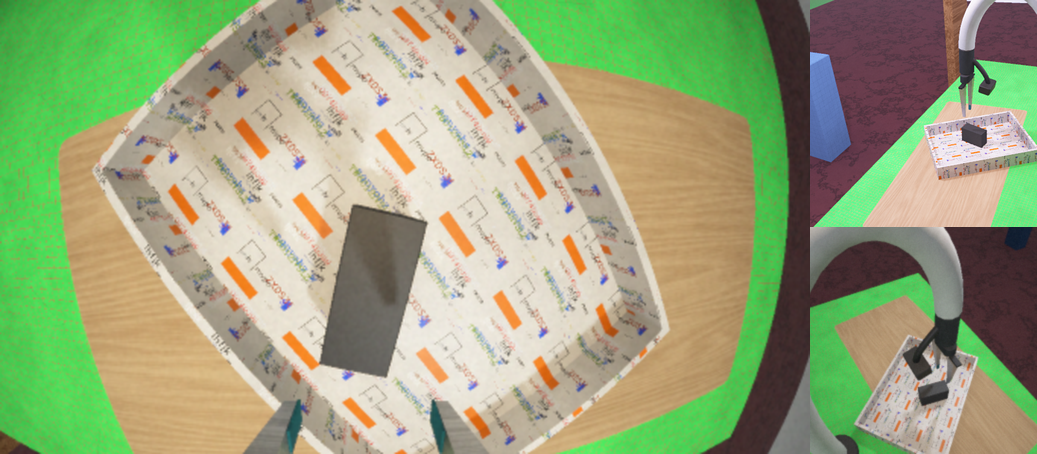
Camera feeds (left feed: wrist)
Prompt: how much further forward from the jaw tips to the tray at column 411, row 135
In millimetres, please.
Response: Approximately 100 millimetres

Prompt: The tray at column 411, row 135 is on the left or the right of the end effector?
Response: Right

